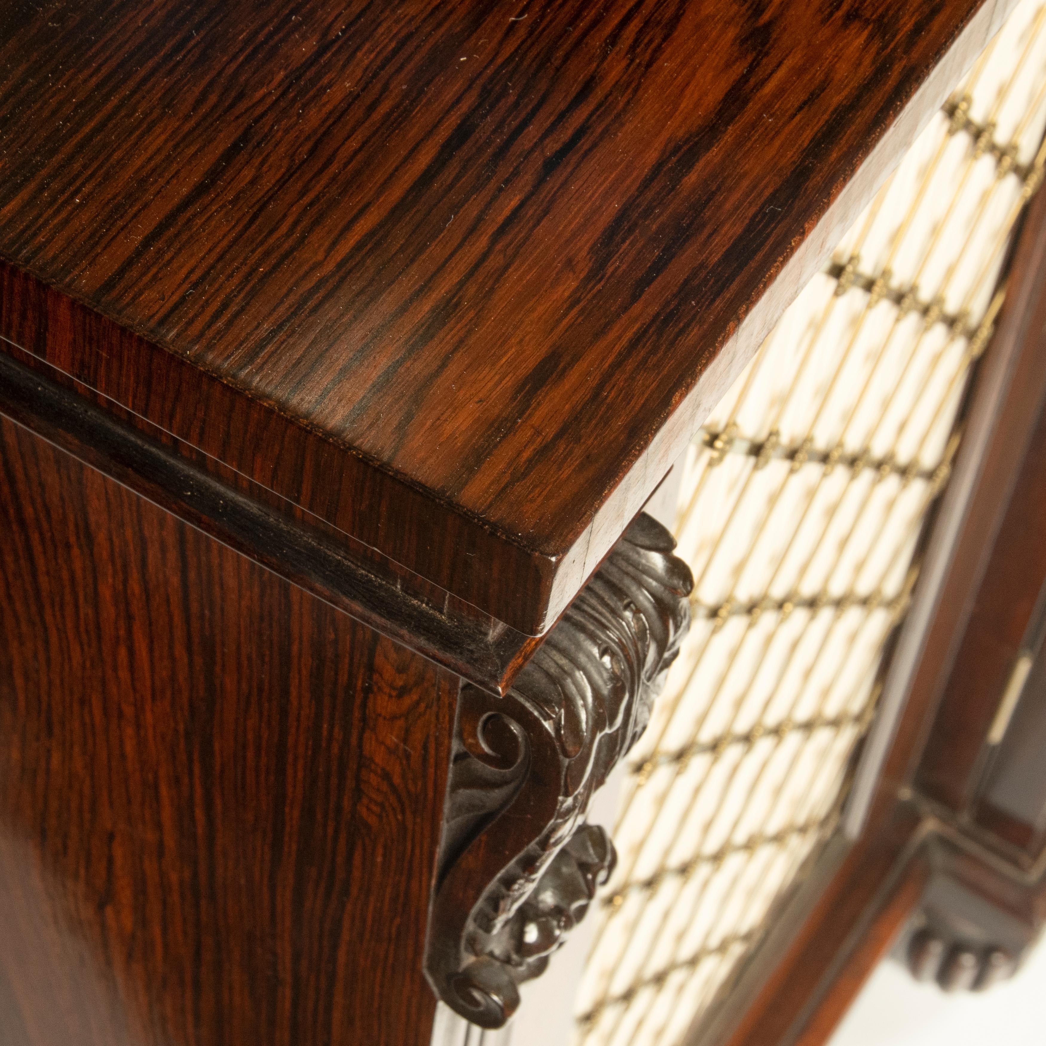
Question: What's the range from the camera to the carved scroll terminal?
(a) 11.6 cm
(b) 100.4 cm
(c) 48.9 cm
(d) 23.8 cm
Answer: c

